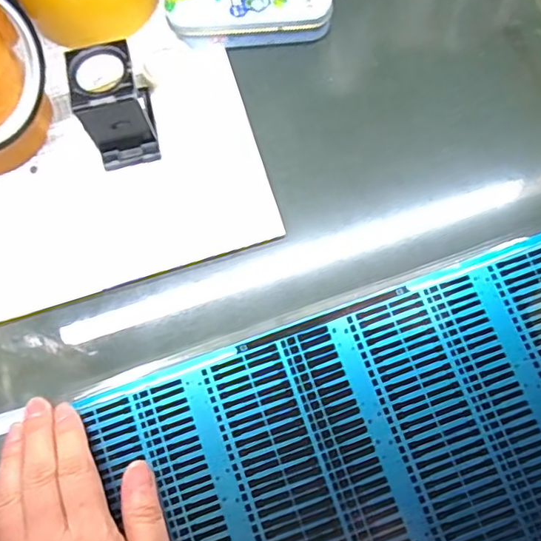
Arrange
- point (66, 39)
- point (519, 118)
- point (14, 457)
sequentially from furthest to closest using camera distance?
point (66, 39), point (519, 118), point (14, 457)

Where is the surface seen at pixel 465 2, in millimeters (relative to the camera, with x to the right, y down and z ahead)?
(140, -189, 395)

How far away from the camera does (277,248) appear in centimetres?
33.4

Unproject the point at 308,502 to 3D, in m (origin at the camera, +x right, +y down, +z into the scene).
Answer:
(0.021, 0.129, 0.279)

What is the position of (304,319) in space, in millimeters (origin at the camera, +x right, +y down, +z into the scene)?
(21, 31, 316)

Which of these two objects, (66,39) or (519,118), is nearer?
(519,118)

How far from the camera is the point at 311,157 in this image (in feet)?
1.169

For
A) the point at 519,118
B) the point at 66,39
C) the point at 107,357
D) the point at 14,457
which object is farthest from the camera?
the point at 66,39

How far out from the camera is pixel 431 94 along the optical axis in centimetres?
36.7

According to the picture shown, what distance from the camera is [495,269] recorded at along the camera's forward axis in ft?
1.039

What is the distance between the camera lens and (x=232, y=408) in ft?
0.985

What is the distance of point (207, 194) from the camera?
0.352 meters

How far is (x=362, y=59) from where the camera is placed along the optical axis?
1.245 feet

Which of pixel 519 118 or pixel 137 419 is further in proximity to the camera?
pixel 519 118

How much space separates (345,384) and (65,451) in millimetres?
158

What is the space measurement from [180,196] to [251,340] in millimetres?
108

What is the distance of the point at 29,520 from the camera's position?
0.259 meters

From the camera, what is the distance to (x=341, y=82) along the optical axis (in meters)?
0.373

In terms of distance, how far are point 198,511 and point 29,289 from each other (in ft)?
0.569

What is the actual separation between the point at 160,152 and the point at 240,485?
0.217 meters

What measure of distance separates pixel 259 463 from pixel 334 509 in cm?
4.9

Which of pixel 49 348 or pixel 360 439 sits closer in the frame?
pixel 360 439

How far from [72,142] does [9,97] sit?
44 mm
